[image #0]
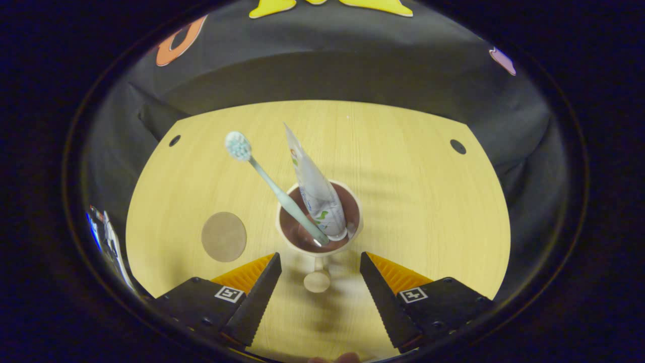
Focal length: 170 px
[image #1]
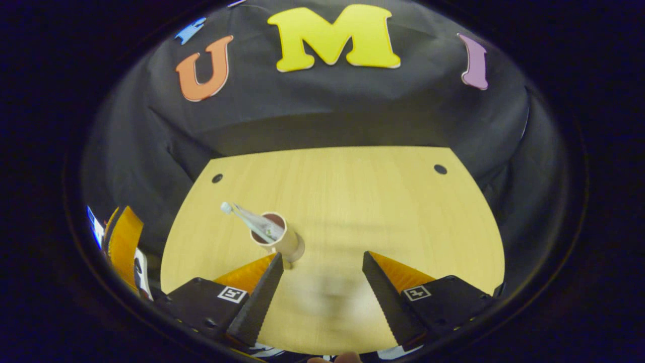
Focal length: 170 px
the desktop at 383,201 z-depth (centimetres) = 39.4
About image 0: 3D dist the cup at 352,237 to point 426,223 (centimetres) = 18.2
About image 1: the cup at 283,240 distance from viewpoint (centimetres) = 25.8
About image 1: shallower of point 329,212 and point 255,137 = point 329,212
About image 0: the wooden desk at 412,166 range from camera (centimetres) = 28.6
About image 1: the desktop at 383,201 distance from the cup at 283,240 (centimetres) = 26.7
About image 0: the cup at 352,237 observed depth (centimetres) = 12.9
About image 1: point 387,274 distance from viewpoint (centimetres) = 9.7
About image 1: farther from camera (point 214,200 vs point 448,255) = point 214,200
